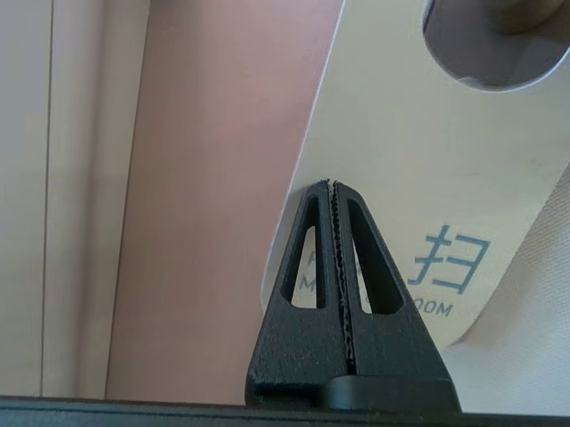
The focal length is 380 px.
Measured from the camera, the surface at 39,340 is 47 centimeters away.
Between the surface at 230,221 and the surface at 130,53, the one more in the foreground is the surface at 230,221.
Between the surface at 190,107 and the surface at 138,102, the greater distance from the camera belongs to the surface at 138,102.
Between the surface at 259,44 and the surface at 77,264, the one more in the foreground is the surface at 259,44.
